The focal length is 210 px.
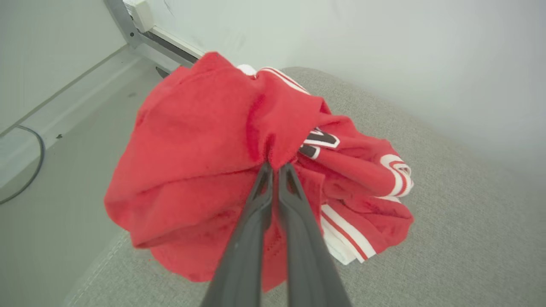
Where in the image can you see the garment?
[201, 140]

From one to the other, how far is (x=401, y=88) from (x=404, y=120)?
0.128 m

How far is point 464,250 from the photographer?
0.203 m

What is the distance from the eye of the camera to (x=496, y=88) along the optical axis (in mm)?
299

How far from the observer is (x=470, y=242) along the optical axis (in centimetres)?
20.8

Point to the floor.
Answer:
(64, 178)

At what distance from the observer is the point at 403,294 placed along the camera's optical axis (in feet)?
0.585

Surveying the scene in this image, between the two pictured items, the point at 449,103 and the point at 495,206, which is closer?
the point at 495,206

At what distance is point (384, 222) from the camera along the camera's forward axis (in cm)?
17.9

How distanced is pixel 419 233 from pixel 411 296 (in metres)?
0.060

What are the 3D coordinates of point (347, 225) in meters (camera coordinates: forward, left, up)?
(0.176, -0.064, -0.054)

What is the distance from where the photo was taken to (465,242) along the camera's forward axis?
0.679 ft

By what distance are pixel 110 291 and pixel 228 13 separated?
48.9 cm

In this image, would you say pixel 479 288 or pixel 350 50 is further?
pixel 350 50

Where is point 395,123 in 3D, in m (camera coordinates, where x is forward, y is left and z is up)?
(0.281, -0.169, 0.054)

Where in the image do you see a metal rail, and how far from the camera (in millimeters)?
[162,40], 574 millimeters

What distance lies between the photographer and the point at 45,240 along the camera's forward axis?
1.372ft

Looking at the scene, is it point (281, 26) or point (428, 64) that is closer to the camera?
point (428, 64)

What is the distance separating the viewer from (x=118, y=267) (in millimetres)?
179

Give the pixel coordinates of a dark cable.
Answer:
[42,148]

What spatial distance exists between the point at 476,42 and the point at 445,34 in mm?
41
